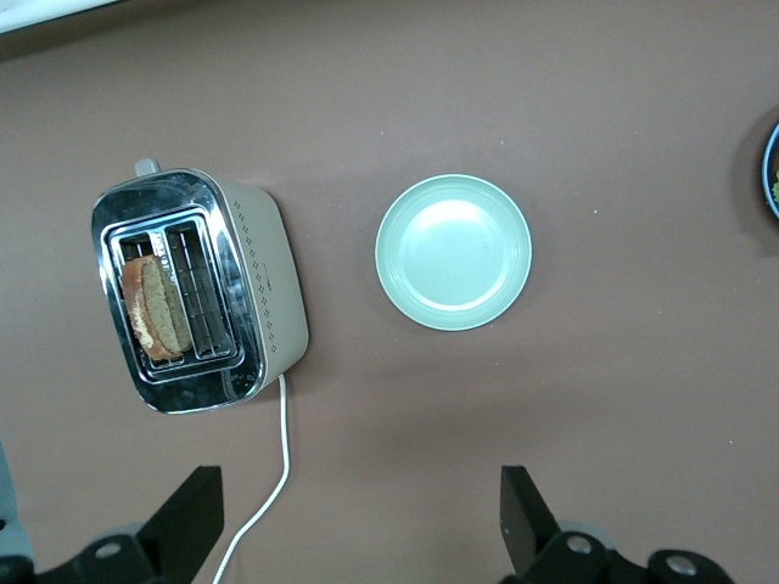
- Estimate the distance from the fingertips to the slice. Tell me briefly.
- Close to 36.5 cm.
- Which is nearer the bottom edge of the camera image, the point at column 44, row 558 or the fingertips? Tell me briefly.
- The point at column 44, row 558 is nearer the bottom of the camera image than the fingertips.
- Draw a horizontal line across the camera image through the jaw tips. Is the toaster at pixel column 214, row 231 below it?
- No.
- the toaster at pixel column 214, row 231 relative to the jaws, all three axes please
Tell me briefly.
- Shift 16.8 cm left, 10.0 cm up and 31.4 cm forward.
